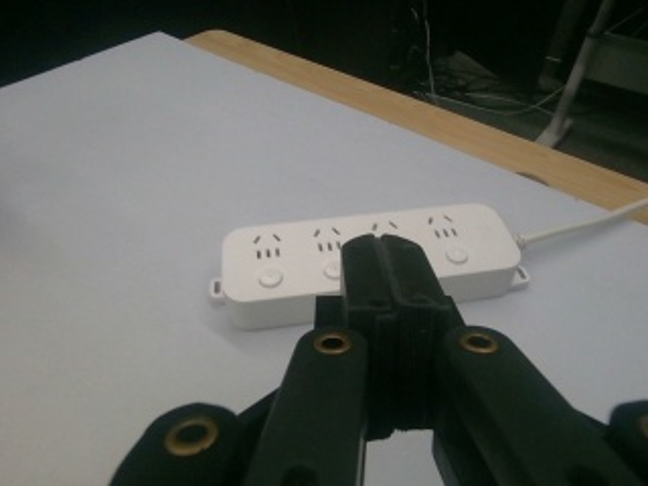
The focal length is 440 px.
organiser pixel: No organiser in this image.
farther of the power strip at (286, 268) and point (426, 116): Point (426, 116).
